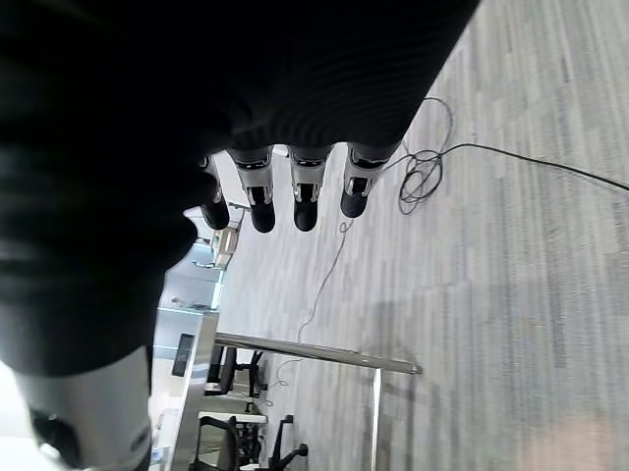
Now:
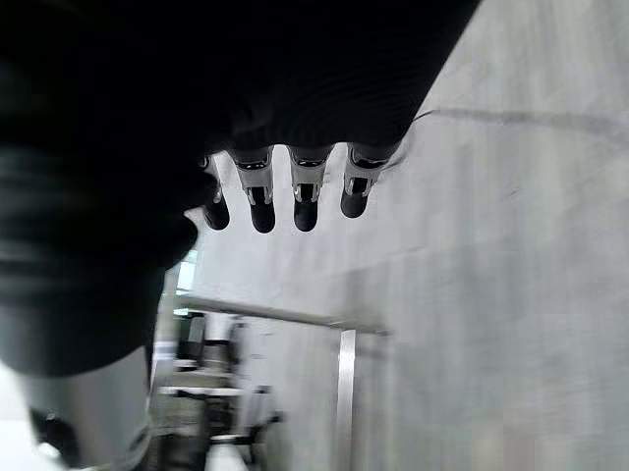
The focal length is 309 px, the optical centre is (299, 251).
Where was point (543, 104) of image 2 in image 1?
[582, 142]
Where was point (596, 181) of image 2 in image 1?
out of view
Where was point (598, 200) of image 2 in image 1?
out of view
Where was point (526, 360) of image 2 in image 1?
[572, 412]
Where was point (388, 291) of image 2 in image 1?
[421, 327]
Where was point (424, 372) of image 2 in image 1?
[460, 416]
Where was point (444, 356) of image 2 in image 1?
[483, 401]
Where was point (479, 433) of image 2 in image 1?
out of view
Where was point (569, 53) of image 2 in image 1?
[607, 92]
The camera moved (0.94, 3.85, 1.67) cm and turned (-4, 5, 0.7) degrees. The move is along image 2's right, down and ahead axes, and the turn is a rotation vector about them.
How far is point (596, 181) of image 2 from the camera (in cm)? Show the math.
In image 1: out of view, so can't triangulate
Estimated depth ≈ 63.6 cm
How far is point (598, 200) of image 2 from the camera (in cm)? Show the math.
In image 1: out of view, so can't triangulate
Estimated depth ≈ 62.7 cm
